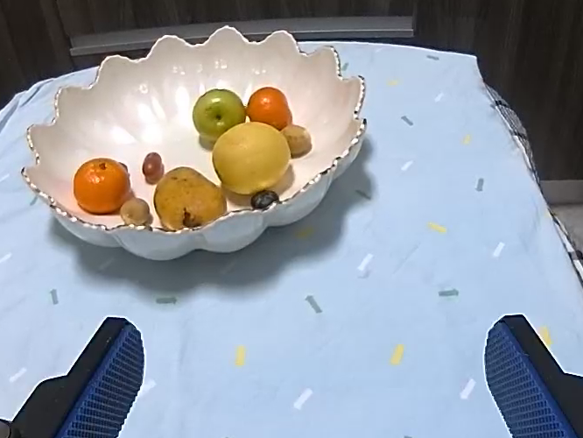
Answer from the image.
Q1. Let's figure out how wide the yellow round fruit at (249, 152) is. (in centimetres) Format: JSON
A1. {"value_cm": 5.8}

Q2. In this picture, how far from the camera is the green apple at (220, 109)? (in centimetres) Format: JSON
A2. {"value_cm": 46.2}

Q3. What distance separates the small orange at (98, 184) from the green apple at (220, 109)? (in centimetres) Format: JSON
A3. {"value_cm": 12.5}

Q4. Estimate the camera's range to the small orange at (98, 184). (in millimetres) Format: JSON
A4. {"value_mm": 401}

